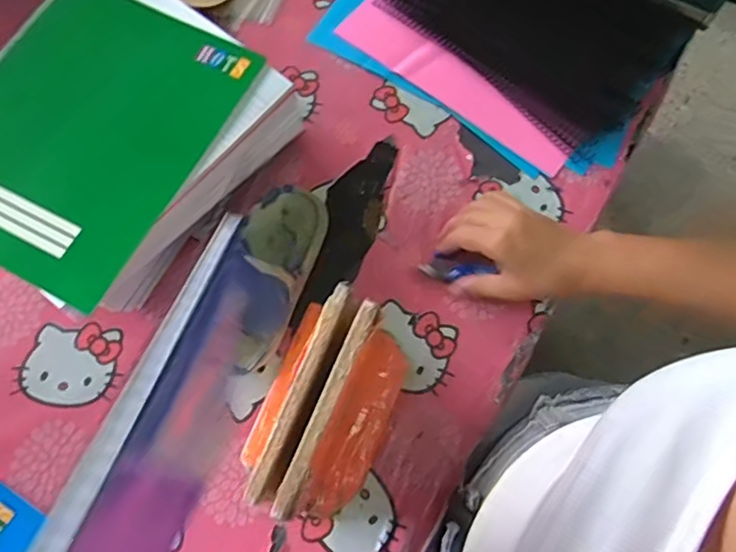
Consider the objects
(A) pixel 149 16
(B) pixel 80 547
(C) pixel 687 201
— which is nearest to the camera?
(B) pixel 80 547

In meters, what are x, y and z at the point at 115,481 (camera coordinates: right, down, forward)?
(-0.196, 0.160, 0.477)

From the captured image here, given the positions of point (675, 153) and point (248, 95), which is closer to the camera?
point (248, 95)

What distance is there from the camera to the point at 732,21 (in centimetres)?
167.9

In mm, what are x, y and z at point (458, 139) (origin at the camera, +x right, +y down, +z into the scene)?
(92, -138, 595)

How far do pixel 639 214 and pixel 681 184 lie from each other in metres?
0.202

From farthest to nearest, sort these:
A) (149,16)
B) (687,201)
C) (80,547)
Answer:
1. (687,201)
2. (149,16)
3. (80,547)

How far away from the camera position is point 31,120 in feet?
1.607

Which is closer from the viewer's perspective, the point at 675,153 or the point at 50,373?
the point at 50,373

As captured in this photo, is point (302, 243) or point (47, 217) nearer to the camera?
point (47, 217)

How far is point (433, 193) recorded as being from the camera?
1.896ft

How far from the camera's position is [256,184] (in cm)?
55.6

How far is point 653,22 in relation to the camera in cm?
64.1

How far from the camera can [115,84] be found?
509mm

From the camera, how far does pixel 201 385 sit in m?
0.508

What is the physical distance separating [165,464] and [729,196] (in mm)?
1529

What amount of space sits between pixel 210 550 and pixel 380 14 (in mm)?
544

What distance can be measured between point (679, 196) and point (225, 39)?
1.365 m

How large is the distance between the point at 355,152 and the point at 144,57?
20.6cm

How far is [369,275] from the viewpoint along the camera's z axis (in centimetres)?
54.6

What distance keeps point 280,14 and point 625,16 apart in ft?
1.261

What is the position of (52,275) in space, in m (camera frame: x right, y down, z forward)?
(-0.232, -0.001, 0.449)

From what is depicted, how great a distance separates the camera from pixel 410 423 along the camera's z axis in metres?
0.509
